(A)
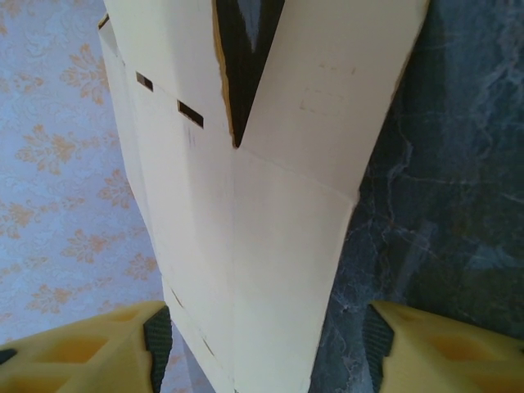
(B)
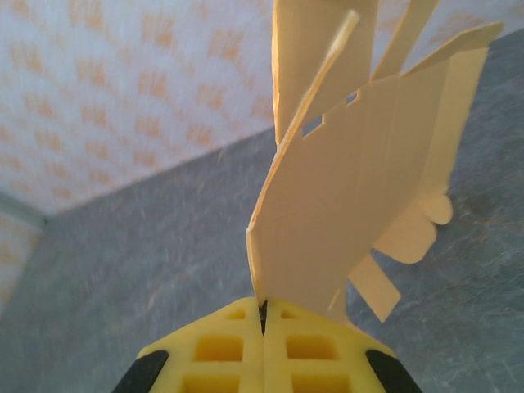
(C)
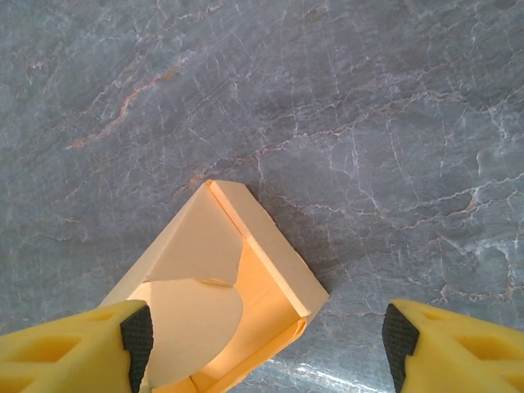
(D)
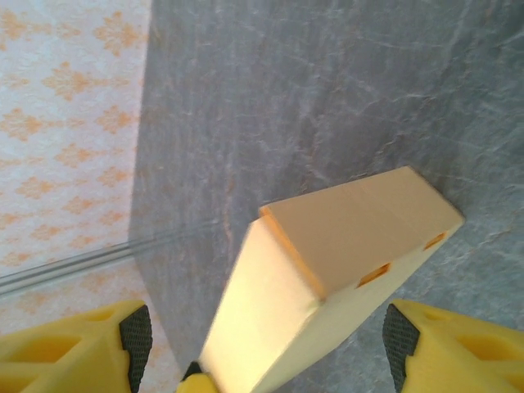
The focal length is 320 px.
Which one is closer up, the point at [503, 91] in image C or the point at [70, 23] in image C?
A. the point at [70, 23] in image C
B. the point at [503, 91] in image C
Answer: B.
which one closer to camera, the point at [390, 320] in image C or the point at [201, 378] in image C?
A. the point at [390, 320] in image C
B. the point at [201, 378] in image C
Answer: A.
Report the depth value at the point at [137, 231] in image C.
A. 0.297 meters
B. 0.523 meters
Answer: A.
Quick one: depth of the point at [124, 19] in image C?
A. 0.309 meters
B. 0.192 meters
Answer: A.
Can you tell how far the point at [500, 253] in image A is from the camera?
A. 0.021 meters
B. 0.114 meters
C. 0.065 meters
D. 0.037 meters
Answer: C.
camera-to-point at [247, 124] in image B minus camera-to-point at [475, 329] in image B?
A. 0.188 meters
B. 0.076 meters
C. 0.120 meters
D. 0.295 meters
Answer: D.
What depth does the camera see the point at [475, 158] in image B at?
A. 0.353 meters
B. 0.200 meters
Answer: A.
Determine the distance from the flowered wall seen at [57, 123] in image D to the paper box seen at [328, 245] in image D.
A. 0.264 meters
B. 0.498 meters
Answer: B.
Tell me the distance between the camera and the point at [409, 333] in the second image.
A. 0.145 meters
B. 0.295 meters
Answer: B.
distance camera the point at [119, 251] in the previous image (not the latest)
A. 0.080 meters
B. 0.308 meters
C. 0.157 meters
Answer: B.
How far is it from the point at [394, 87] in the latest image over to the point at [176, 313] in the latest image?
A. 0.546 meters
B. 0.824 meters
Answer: A.
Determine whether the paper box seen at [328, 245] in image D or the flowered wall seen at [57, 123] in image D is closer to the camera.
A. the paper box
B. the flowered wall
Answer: A.
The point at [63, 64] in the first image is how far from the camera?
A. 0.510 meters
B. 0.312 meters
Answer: B.
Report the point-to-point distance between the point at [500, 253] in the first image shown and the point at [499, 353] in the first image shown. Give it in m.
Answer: 0.019 meters
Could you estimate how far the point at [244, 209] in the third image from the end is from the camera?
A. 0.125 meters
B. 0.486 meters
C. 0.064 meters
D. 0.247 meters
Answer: B.
